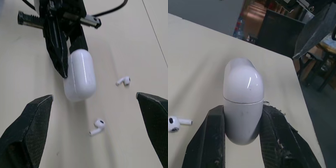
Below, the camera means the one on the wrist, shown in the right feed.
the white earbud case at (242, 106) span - 0.046 metres
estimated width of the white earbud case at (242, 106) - 0.019 metres
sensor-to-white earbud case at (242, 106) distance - 0.076 metres
